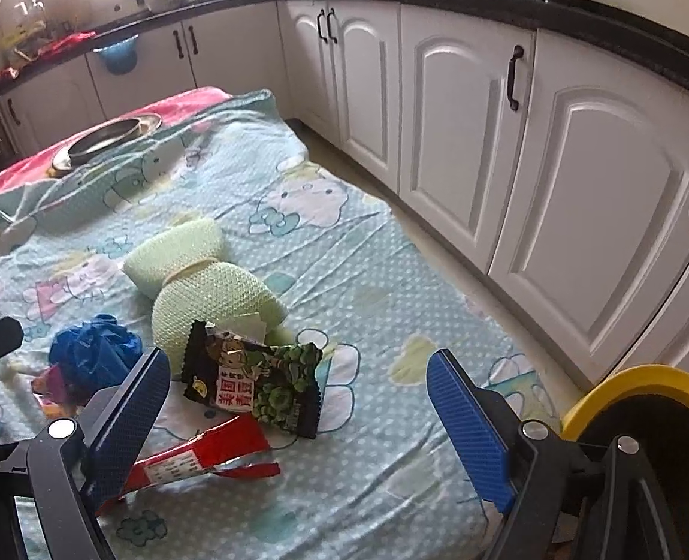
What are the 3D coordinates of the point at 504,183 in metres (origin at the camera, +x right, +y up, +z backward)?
(0.344, 0.196, -0.712)

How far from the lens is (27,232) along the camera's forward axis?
0.30 metres

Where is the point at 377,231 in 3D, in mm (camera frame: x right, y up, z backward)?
(27, 38, -291)

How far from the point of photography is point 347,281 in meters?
0.26

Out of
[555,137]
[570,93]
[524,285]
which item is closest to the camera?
[570,93]

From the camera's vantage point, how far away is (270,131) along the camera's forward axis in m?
0.45

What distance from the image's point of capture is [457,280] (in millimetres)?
996

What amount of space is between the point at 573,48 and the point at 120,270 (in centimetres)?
68.3

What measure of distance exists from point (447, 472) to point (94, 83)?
1.61 m

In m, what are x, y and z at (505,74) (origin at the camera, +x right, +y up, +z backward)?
(0.318, 0.376, -0.571)

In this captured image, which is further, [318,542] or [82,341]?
[82,341]

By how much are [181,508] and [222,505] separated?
2.2 centimetres

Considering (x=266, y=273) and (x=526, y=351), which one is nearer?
(x=266, y=273)

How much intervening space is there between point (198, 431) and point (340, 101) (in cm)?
124.3

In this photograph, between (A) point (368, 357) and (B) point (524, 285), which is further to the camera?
(B) point (524, 285)

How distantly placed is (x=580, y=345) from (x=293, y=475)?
721 mm

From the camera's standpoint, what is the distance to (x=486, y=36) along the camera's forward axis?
0.56 metres

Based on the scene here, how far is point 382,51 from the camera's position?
0.86 metres

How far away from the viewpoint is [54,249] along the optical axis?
0.29 m

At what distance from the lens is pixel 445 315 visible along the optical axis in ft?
0.78

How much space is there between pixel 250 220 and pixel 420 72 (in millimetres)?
703

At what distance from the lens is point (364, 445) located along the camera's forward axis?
17.9 cm

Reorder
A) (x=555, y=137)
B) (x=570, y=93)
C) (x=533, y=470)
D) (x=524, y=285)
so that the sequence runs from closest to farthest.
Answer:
(x=533, y=470) → (x=570, y=93) → (x=555, y=137) → (x=524, y=285)
